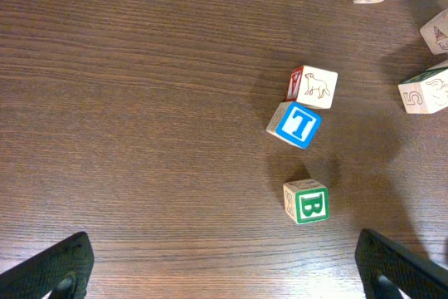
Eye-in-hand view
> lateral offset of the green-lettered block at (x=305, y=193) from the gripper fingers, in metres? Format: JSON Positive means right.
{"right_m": 0.068}
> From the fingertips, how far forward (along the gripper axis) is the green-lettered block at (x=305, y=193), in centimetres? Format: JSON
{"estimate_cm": 12.1}
